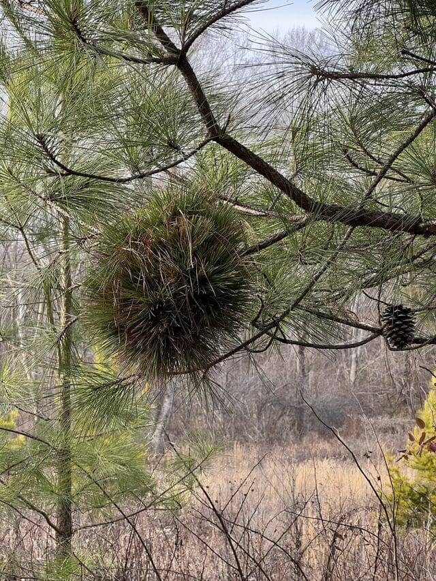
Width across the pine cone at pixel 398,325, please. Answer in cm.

6

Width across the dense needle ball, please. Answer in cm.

30

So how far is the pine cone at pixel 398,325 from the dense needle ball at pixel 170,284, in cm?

50

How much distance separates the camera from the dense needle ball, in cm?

147

